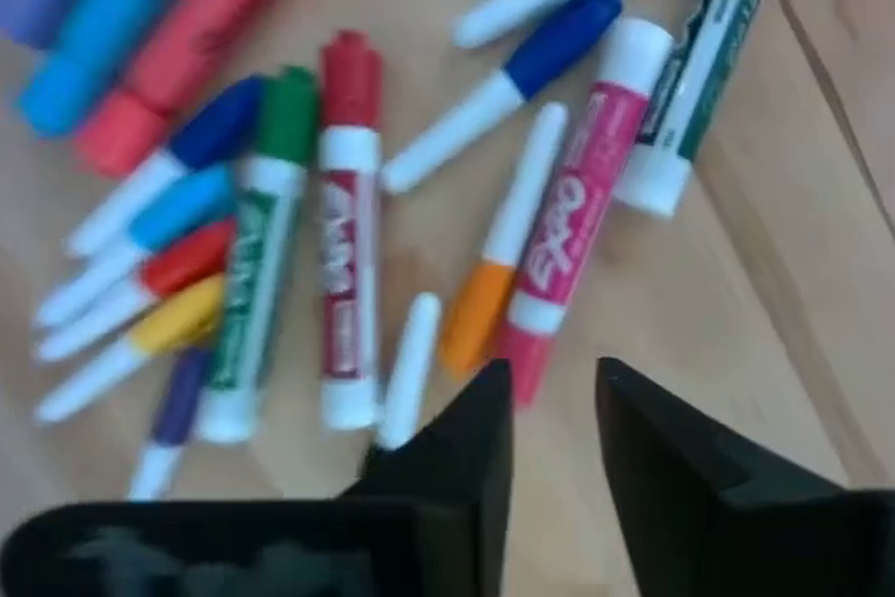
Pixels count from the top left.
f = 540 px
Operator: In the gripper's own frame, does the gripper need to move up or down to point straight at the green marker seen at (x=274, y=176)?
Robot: up
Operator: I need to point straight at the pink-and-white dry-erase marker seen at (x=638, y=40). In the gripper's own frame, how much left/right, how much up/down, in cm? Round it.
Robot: right by 2 and up by 7
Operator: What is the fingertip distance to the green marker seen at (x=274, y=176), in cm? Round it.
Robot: 11
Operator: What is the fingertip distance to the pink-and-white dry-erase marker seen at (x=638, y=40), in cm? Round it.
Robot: 10
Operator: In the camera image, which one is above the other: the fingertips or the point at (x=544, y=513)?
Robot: the fingertips
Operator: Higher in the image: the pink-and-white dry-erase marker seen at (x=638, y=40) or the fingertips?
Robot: the pink-and-white dry-erase marker seen at (x=638, y=40)
